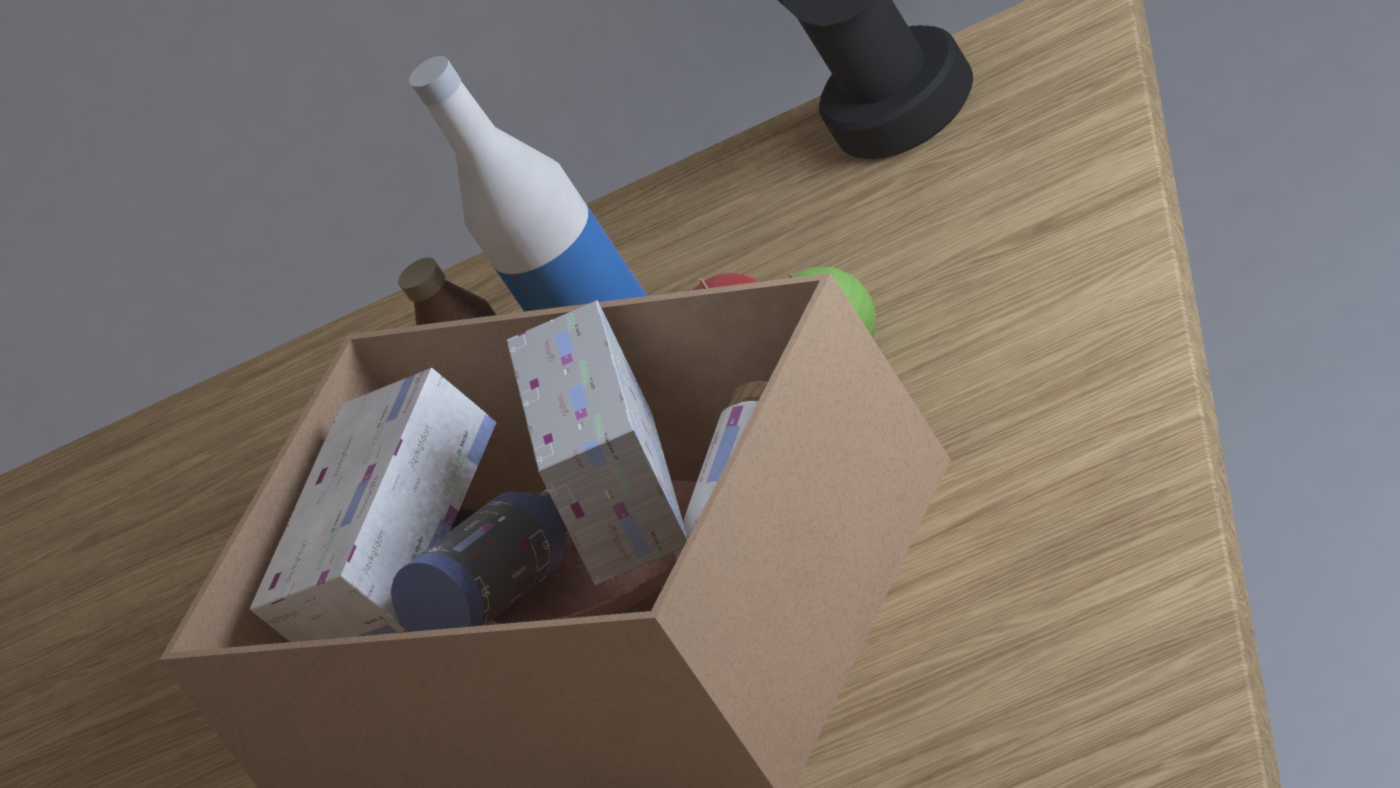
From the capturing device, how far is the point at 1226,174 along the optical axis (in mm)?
5196

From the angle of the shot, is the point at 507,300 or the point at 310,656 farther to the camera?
the point at 507,300

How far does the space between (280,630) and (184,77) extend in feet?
8.81

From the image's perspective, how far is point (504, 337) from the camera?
3780 millimetres

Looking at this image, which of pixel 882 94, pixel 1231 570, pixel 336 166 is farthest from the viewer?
pixel 336 166

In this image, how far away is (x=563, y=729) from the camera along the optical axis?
355.4cm

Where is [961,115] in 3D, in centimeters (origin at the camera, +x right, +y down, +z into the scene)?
(18.4, -19.6, 400.3)

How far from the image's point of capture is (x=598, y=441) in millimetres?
3536

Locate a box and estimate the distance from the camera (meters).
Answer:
[596, 443], 3.535 meters

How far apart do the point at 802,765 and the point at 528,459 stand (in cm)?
41.6

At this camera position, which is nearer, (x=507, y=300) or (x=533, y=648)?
(x=533, y=648)

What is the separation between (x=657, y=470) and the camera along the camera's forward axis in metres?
3.58

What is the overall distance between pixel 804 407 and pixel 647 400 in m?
0.22

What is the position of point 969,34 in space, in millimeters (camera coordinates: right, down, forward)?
(193, -257, 4076)

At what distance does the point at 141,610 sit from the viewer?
4055 mm

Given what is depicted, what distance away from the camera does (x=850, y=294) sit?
380.8cm

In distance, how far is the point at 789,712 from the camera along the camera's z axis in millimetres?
3535

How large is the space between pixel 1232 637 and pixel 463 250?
2.42m
